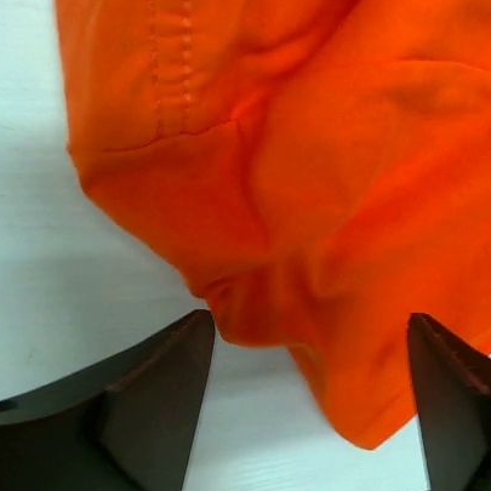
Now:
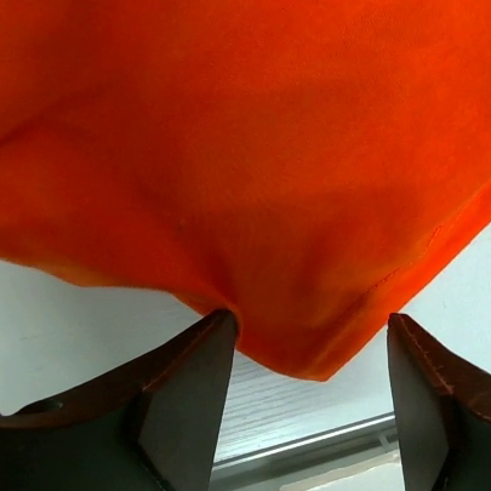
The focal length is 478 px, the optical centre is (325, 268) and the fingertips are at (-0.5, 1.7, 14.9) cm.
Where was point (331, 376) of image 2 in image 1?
[378, 446]
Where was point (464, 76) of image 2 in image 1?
out of view
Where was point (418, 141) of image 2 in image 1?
[476, 278]
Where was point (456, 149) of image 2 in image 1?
out of view
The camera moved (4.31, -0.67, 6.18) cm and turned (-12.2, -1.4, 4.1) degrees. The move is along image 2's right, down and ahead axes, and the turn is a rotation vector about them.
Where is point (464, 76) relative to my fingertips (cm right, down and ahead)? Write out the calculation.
In image 1: out of view, so can't triangulate
Depth ≈ 13.0 cm
Right of the camera = (x - centre x) × depth / focal length = (464 - 325) × 13.0 / 478 = 3.8 cm
Down from the camera = (y - centre y) × depth / focal length = (76 - 268) × 13.0 / 478 = -5.2 cm
From the fingertips = (right, down, depth) - fingertips = (3.8, -5.2, 13.0) - (-0.5, 1.7, 14.9) = (4.3, -6.9, -1.9) cm
Between the fingers? no
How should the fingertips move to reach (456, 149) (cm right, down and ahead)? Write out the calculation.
In image 1: out of view, so can't triangulate
Depth ≈ 14.1 cm
Right of the camera = (x - centre x) × depth / focal length = (456 - 325) × 14.1 / 478 = 3.9 cm
Down from the camera = (y - centre y) × depth / focal length = (149 - 268) × 14.1 / 478 = -3.5 cm
From the fingertips = (right, down, depth) - fingertips = (3.9, -3.5, 14.1) - (-0.5, 1.7, 14.9) = (4.4, -5.2, -0.8) cm
Between the fingers? no
